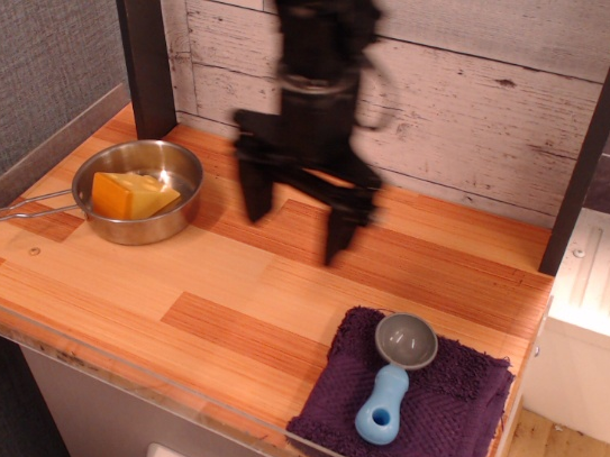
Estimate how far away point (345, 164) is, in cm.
37.2
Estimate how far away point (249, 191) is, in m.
0.414
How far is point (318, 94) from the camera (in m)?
0.338
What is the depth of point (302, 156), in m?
0.373
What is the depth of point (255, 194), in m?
0.419
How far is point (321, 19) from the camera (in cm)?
31.9
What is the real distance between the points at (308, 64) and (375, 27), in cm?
3.8
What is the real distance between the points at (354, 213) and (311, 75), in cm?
7.9
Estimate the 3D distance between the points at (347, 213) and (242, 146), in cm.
8.0
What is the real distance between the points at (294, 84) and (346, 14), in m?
0.041
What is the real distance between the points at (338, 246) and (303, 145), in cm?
6.1
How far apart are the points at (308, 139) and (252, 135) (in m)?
0.054
